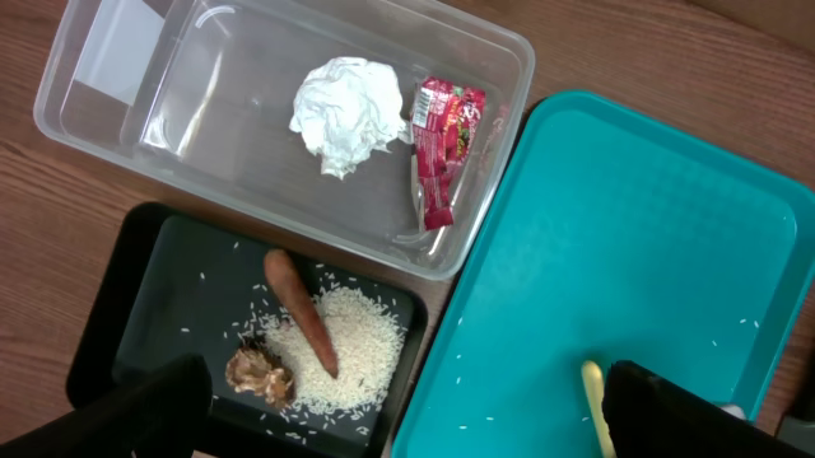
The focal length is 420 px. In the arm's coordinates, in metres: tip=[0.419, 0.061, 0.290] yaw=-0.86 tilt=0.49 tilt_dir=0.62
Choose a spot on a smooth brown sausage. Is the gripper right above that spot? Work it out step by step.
Smooth brown sausage: at (278, 266)
Where the gripper would land: (393, 275)
Gap right in the image ≈ -0.100 m
Gap up in the image ≈ 0.010 m
Image right, in the arm's axes = (cos(yaw), sin(yaw)) = (cos(-0.86), sin(-0.86)) = (0.652, -0.758)
Image up, in the arm's axes = (-sin(yaw), cos(yaw)) = (0.758, 0.652)
Move = gap right · image right + gap up · image up = -0.100 · (0.652, -0.758) + 0.010 · (0.758, 0.652) = (-0.058, 0.082) m
New position = tip + move = (0.419, 0.061) + (-0.058, 0.082) = (0.361, 0.143) m
Length of the move = √((-0.058)² + 0.082²) = 0.100 m
Lined up (within 0.02 m)? 0.100 ≥ 0.02, so no
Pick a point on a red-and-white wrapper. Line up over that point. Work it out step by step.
Red-and-white wrapper: at (448, 106)
Where the gripper would land: (393, 275)
Gap right in the image ≈ 0.048 m
Gap up in the image ≈ 0.152 m
Image right, in the arm's axes = (cos(yaw), sin(yaw)) = (cos(-0.86), sin(-0.86)) = (0.652, -0.758)
Image up, in the arm's axes = (-sin(yaw), cos(yaw)) = (0.758, 0.652)
Move = gap right · image right + gap up · image up = 0.048 · (0.652, -0.758) + 0.152 · (0.758, 0.652) = (0.147, 0.063) m
New position = tip + move = (0.419, 0.061) + (0.147, 0.063) = (0.566, 0.124) m
Length of the move = √(0.147² + 0.063²) = 0.160 m
Lined up before moving (within 0.02 m)? 0.160 ≥ 0.02, so no
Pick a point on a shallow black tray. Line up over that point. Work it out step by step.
Shallow black tray: at (157, 299)
Where the gripper would land: (393, 275)
Gap right in the image ≈ -0.218 m
Gap up in the image ≈ -0.023 m
Image right, in the arm's axes = (cos(yaw), sin(yaw)) = (cos(-0.86), sin(-0.86)) = (0.652, -0.758)
Image up, in the arm's axes = (-sin(yaw), cos(yaw)) = (0.758, 0.652)
Move = gap right · image right + gap up · image up = -0.218 · (0.652, -0.758) + (-0.023) · (0.758, 0.652) = (-0.160, 0.150) m
New position = tip + move = (0.419, 0.061) + (-0.160, 0.150) = (0.259, 0.211) m
Length of the move = √((-0.160)² + 0.150²) = 0.219 m
Lined up before moving (within 0.02 m)? 0.219 ≥ 0.02, so no
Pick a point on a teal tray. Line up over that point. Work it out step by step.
Teal tray: at (641, 261)
Where the gripper would land: (393, 275)
Gap right in the image ≈ 0.239 m
Gap up in the image ≈ 0.014 m
Image right, in the arm's axes = (cos(yaw), sin(yaw)) = (cos(-0.86), sin(-0.86)) = (0.652, -0.758)
Image up, in the arm's axes = (-sin(yaw), cos(yaw)) = (0.758, 0.652)
Move = gap right · image right + gap up · image up = 0.239 · (0.652, -0.758) + 0.014 · (0.758, 0.652) = (0.166, -0.172) m
New position = tip + move = (0.419, 0.061) + (0.166, -0.172) = (0.585, -0.111) m
Length of the move = √(0.166² + (-0.172)²) = 0.239 m
Lined up before moving (within 0.02 m)? 0.239 ≥ 0.02, so no
